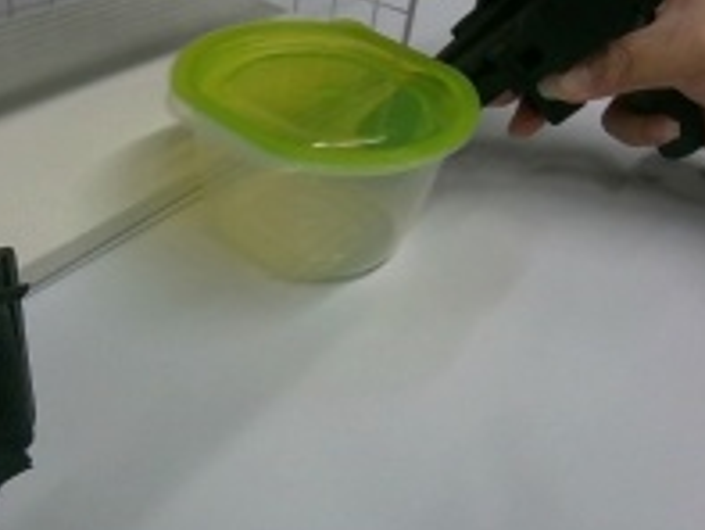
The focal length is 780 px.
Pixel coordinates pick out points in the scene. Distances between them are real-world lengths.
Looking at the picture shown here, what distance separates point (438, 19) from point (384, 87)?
0.730ft

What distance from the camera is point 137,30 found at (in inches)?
15.12

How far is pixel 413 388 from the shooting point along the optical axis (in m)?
0.248

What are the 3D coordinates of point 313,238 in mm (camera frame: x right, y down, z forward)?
(-14, -9, 265)

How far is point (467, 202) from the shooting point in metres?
0.340

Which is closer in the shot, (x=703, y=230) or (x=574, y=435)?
(x=574, y=435)

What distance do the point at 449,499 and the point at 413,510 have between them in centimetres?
1.1

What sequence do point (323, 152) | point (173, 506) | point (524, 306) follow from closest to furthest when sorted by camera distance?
point (173, 506)
point (323, 152)
point (524, 306)

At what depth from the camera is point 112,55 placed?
14.14 inches

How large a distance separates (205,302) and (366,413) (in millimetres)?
68

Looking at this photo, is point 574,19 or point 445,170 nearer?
point 574,19

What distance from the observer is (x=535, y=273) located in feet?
1.008

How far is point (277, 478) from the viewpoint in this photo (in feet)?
0.696

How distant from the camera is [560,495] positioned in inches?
8.81

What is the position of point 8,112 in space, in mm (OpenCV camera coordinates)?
(-138, -61, 306)

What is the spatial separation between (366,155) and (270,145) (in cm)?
3.0

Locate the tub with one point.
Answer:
[331,148]

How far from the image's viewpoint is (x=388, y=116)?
0.974 ft
